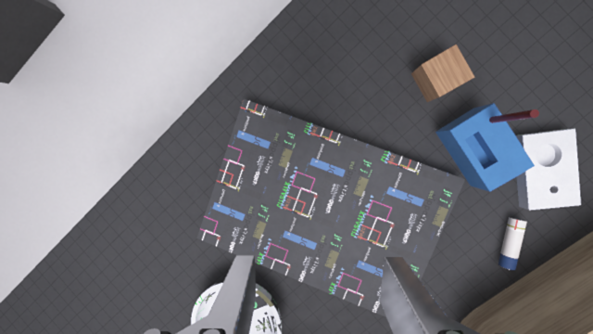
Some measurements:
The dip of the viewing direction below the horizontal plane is 82 deg.
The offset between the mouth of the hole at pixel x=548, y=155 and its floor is 8 millimeters.
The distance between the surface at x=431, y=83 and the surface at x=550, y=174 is 144 millimeters.
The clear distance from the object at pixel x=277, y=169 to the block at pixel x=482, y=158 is 6 millimeters.
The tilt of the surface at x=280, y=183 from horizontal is 0 deg.
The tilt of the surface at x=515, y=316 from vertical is 0 deg.
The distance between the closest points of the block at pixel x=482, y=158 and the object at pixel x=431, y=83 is 28 millimeters.
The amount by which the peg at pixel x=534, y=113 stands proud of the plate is 52 millimeters.
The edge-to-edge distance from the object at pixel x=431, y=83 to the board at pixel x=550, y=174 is 74 millimeters.
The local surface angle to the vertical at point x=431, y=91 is 1 deg.
